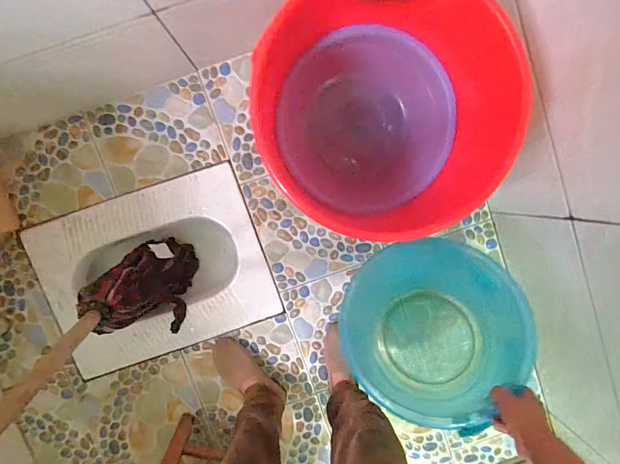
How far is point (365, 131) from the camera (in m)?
0.679
